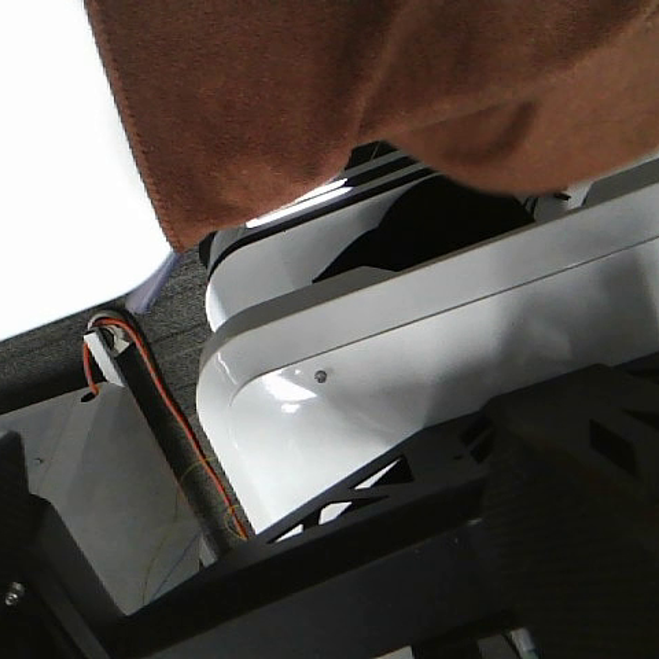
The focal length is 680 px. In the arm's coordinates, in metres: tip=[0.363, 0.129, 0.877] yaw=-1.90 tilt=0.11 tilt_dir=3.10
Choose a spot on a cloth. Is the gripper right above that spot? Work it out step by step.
Cloth: at (342, 96)
Where the gripper would land: (239, 205)
Offset right in the image ≈ 0.035 m
Offset up in the image ≈ 0.039 m
Image right, in the arm's axes = (cos(yaw), sin(yaw)) = (cos(-1.90), sin(-1.90)) = (-0.323, -0.946)
Image up, in the arm's axes = (-sin(yaw), cos(yaw)) = (0.946, -0.323)
Move = offset right * image right + offset up * image up = 0.035 * (-0.323, -0.946) + 0.039 * (0.946, -0.323) = (0.026, -0.046) m
New position = tip + move = (0.363, 0.129) + (0.026, -0.046) = (0.389, 0.083) m
Distance to move = sqrt(0.026^2 + (-0.046)^2) = 0.053 m
Lined up (within 0.02 m)? 0.053 >= 0.02, so no
